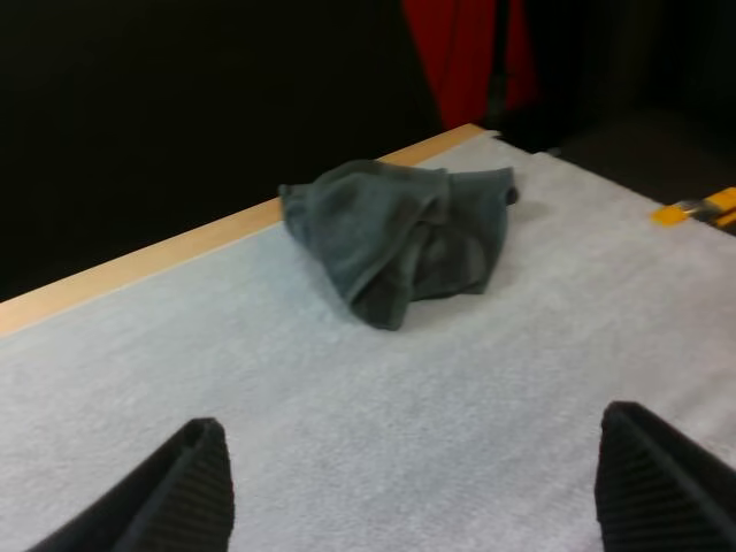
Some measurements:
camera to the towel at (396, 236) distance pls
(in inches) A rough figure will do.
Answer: 25 inches
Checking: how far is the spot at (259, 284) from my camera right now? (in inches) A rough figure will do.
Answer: 27 inches
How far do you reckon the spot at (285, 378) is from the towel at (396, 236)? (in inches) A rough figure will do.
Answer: 6 inches
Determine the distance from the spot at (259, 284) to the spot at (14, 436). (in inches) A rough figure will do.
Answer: 10 inches
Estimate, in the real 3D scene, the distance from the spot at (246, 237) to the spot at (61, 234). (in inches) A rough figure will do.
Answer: 17 inches
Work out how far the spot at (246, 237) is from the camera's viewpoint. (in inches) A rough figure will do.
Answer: 30 inches
